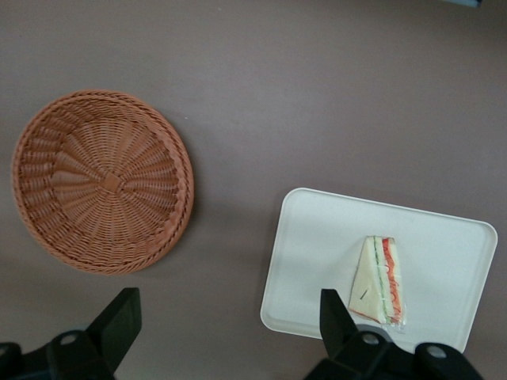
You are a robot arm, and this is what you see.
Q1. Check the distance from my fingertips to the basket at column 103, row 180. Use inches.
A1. 17.4

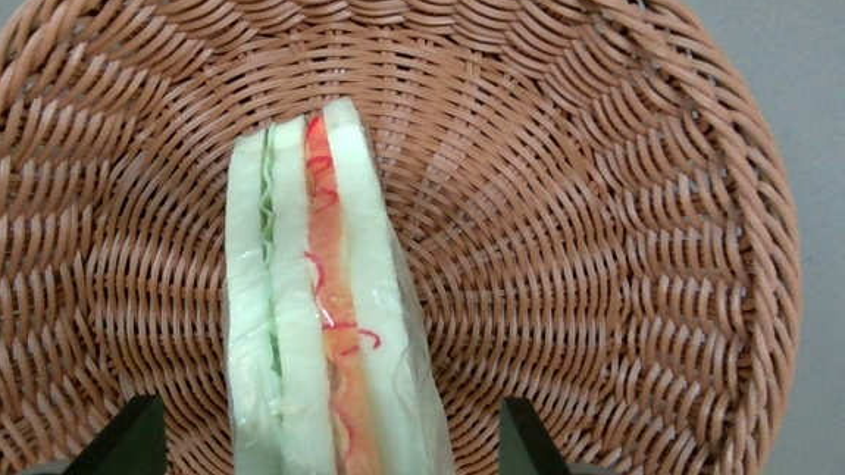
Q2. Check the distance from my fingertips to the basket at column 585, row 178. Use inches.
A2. 5.1

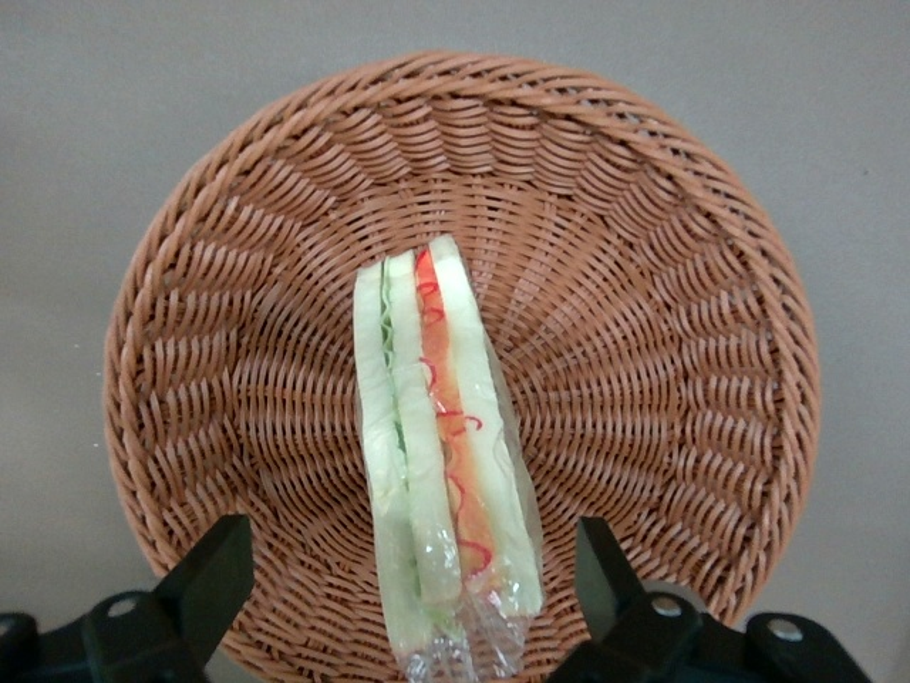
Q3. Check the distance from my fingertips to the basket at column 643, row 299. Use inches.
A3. 6.1

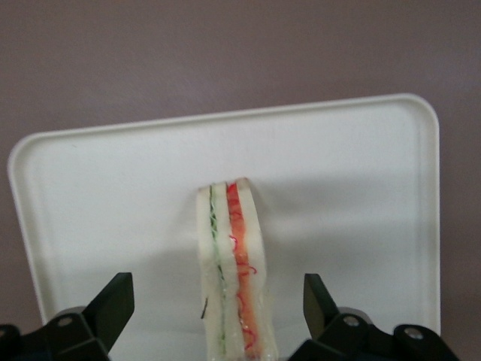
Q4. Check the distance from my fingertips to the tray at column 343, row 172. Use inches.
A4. 6.5

